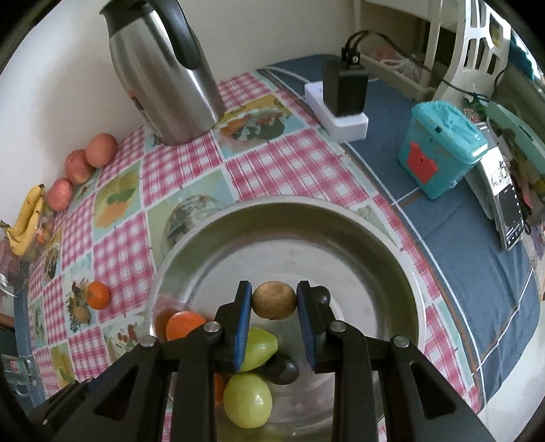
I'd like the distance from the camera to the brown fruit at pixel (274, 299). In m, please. 0.110
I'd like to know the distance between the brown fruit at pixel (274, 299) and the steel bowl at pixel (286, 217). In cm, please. 8.7
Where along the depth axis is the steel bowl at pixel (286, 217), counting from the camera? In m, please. 0.183
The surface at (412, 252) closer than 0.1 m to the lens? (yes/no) No.
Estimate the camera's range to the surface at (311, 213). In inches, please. 6.9
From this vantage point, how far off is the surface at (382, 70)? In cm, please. 32.8
